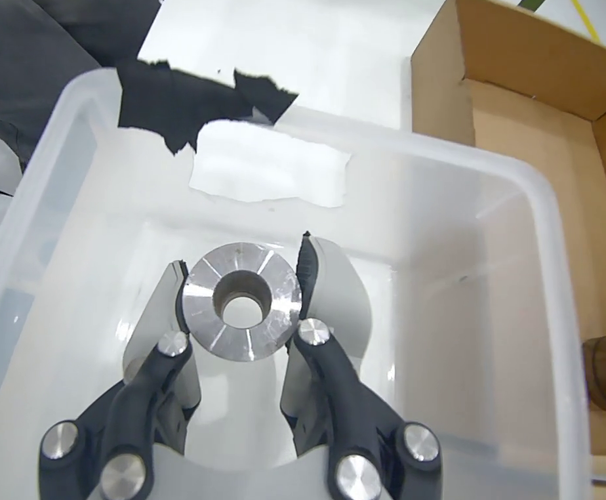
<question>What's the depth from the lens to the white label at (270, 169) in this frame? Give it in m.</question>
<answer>Somewhere near 0.148 m.</answer>
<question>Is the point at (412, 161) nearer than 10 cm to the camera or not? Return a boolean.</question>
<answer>false</answer>
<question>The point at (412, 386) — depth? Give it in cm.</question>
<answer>It's roughly 18.4 cm from the lens.</answer>
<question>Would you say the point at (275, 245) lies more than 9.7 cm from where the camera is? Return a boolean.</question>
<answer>true</answer>
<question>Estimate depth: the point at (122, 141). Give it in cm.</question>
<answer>Roughly 13.4 cm.</answer>
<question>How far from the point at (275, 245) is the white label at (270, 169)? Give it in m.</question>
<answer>The distance is about 0.069 m.</answer>
